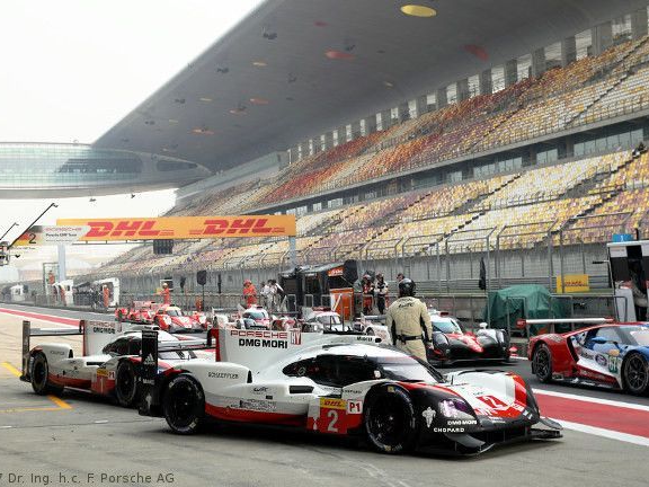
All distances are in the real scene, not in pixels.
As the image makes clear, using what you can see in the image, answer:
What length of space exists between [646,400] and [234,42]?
40.0 m

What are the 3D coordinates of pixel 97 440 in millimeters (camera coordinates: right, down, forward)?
(-2354, 2039, 9763)

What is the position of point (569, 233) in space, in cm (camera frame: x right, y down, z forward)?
(596, -23, 2261)

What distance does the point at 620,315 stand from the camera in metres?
19.2

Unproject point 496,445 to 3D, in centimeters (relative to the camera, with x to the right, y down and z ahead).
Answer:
(158, 186, 858)

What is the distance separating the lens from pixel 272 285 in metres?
36.7

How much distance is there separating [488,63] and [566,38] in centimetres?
600

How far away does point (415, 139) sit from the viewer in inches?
2070

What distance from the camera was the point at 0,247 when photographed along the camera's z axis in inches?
974

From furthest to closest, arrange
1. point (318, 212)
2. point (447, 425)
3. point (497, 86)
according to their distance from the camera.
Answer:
point (318, 212)
point (497, 86)
point (447, 425)

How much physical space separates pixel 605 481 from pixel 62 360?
9.36 metres

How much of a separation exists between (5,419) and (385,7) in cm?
3256

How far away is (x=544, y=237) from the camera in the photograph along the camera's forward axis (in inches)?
910

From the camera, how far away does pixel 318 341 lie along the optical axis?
980 centimetres

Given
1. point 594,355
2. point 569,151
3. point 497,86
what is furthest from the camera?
point 497,86

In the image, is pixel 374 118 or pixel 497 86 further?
pixel 374 118

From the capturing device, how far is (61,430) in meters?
10.6

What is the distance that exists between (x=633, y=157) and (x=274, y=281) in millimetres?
14359

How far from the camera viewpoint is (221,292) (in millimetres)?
45603

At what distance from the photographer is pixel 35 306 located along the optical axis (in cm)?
7747

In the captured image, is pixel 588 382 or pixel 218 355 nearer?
pixel 218 355

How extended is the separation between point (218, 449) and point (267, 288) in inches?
1076

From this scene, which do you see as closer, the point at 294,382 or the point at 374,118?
the point at 294,382
